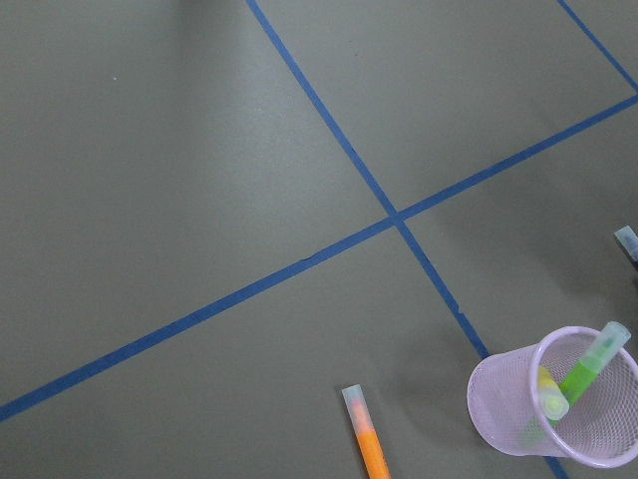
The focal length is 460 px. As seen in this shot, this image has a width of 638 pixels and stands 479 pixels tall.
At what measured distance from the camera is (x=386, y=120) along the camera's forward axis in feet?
1.602

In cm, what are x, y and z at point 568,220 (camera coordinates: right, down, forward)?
(26.2, -2.2, 48.4)

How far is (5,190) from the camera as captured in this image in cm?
38.5

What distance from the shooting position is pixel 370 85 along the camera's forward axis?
502mm

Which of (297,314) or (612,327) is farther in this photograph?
(297,314)

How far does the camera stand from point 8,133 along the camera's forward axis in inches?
15.91

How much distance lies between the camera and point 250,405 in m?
0.359

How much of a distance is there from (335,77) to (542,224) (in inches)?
10.47

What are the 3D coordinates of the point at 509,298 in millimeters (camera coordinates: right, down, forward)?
(180, 54, 436)

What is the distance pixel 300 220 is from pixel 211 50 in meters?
0.208

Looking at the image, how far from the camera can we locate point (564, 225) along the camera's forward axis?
1.579 feet

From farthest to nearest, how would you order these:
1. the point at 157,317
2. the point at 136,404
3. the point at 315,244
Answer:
the point at 315,244, the point at 157,317, the point at 136,404

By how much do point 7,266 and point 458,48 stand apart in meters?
0.514

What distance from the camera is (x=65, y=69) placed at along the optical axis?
1.438ft

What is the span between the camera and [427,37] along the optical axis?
54.5cm

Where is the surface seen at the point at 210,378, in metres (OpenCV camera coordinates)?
(-0.084, 0.107, 0.361)

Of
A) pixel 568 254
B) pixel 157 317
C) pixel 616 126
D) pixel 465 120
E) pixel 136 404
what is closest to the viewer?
pixel 136 404

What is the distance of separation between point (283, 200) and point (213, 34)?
0.668 feet

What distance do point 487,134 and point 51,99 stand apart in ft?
1.441

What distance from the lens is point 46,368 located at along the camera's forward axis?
0.342m

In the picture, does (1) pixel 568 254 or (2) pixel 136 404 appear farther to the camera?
(1) pixel 568 254

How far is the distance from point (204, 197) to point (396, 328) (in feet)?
0.677

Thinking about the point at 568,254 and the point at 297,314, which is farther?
the point at 568,254
